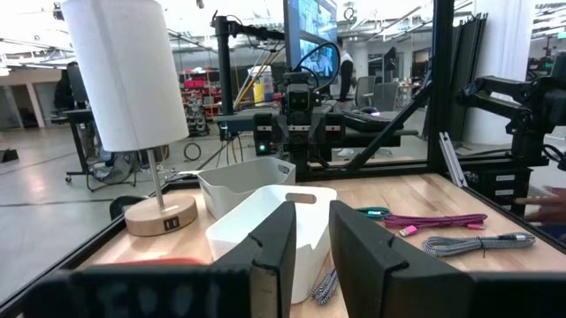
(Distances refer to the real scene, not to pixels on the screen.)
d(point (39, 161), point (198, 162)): 2.69 m.
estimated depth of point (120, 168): 3.61 m.
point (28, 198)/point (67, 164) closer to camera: Point (28, 198).
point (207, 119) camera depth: 4.58 m.
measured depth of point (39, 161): 4.26 m.
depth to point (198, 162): 3.60 m.
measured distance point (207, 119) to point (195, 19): 1.52 m.
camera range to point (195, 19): 4.34 m.
